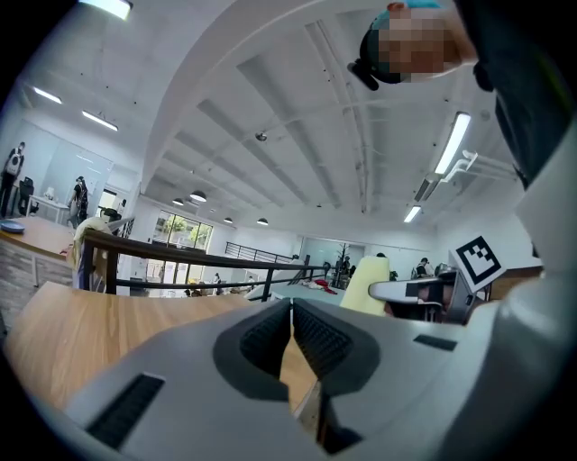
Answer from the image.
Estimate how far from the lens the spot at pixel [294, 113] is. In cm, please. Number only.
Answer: 212.6
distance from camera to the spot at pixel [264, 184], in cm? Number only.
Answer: 536.5
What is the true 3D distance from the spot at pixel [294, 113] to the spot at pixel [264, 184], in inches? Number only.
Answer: 135.2
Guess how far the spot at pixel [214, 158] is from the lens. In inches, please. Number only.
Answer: 149.1
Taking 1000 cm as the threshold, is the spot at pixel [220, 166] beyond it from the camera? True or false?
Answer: false
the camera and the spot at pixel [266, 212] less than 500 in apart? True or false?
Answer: true
